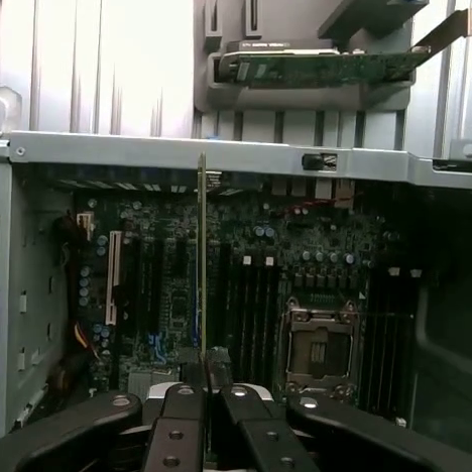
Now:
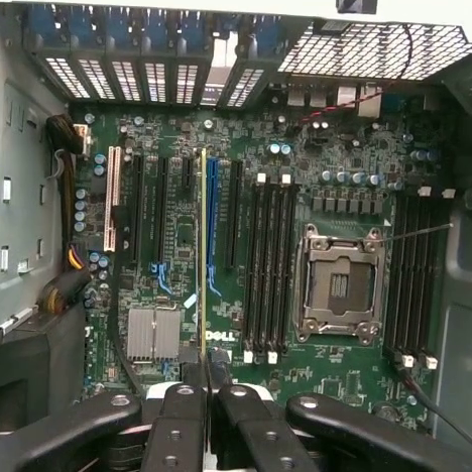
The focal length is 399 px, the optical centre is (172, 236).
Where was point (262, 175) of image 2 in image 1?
[248, 258]
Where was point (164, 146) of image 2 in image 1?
[160, 228]
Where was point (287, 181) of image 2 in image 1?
[271, 263]
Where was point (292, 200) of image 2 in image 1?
[275, 278]
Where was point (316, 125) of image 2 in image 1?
[297, 211]
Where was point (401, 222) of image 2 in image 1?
[375, 296]
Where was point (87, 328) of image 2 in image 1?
[90, 390]
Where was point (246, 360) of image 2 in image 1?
hidden
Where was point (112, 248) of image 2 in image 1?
[113, 322]
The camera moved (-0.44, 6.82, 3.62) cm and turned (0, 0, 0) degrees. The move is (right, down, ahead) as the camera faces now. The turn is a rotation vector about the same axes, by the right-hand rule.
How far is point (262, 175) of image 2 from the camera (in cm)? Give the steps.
In image 1: (248, 258)
Lens distortion: small
Without the rotation = (248, 258) rotated by (0, 0, 0) degrees = (248, 258)
Disparity in y = 258 - 175 = 83 px
Pixels from centre = 258 - 236 = 22 px
Depth = (focal length * move down - pixels from centre * move ahead) / disparity = (399 * 6.82 - 22 * 3.62) / 83 = (2721.18 - 79.64) / 83 = 2641.54 / 83 = 31.8 cm
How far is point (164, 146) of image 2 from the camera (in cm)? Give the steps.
In image 1: (160, 228)
Lens distortion: small
Without the rotation = (160, 228) rotated by (0, 0, 0) degrees = (160, 228)
Disparity in y = 228 - 146 = 82 px
Pixels from centre = 228 - 236 = -8 px
Depth = (focal length * move down - pixels from centre * move ahead) / disparity = (399 * 6.82 - (-8) * 3.62) / 82 = (2721.18 - (-28.96)) / 82 = 2750.14 / 82 = 33.5 cm
